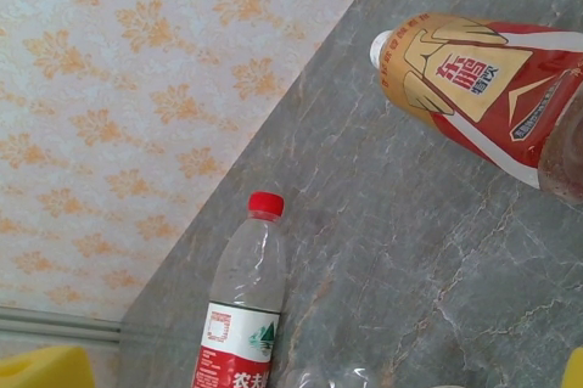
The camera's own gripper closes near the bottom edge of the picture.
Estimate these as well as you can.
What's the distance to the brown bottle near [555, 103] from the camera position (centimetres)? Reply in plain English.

It's 19.3 cm away.

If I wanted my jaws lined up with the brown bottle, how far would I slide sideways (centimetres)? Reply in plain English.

About 9.3 cm right.

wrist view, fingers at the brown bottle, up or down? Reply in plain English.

It's up.

